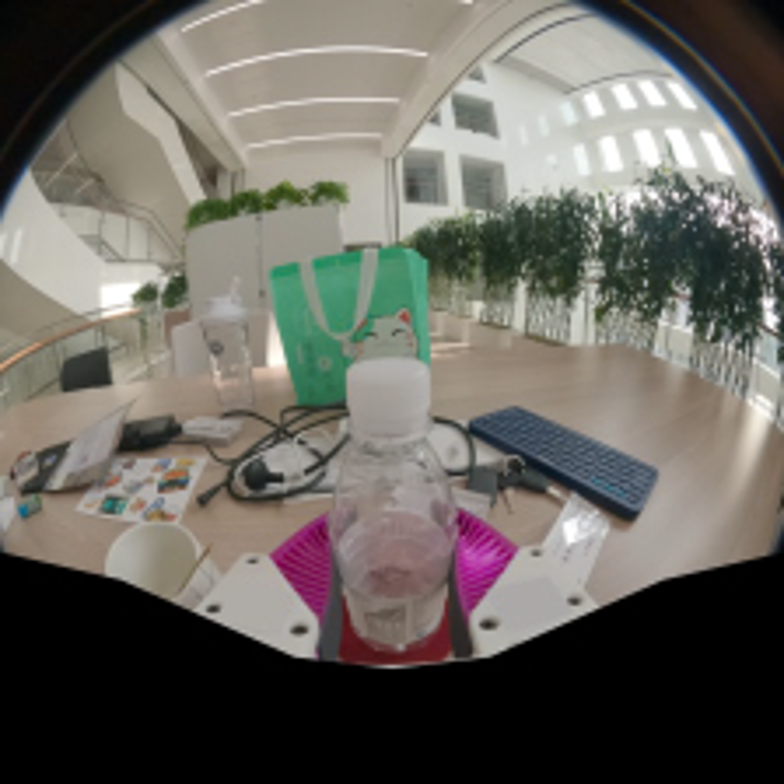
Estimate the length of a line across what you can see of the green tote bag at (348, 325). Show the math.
Real size ≈ 24.2 cm
Endpoints: (280, 339), (424, 310)
Apparent size = √((424 - 280)² + (339 - 310)²) = 147 px
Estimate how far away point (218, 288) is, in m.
2.321
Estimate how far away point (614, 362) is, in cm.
76.7
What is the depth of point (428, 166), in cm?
580.9
